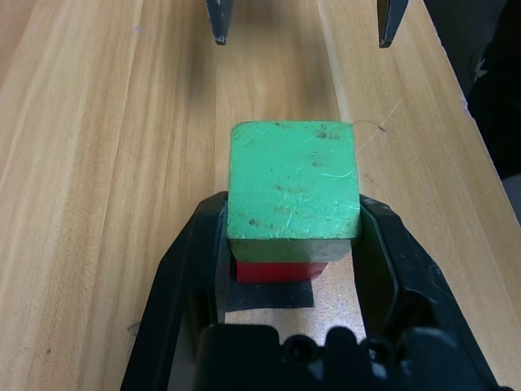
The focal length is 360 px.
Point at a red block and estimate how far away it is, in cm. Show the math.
Pixel: (250, 272)
Endpoints: (237, 272), (321, 272)
Size in pixels = 321 - 237 = 84 px
Actual size: about 3.6 cm
Distance = focal length * actual size / size in pixels = 360 * 3.6 / 84 = 15.4 cm
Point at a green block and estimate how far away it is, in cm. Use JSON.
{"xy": [294, 200], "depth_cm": 10.7}
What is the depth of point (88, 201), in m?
0.189
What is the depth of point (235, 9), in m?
0.279
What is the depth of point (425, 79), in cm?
24.9
